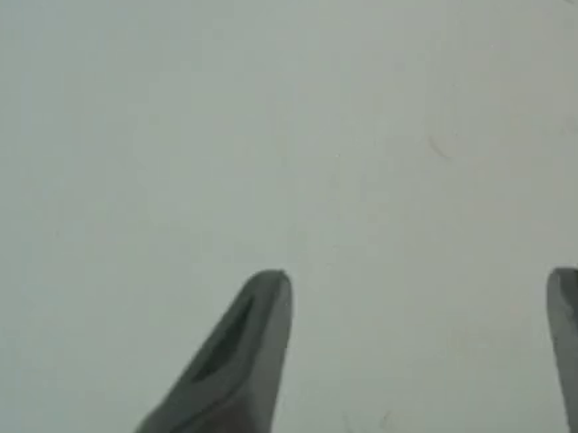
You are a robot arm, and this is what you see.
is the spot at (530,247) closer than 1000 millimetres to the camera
Yes
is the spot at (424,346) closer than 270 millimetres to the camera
No
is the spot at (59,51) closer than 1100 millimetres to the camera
Yes
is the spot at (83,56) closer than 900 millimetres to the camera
Yes
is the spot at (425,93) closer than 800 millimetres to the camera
Yes
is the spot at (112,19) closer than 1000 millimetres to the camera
Yes
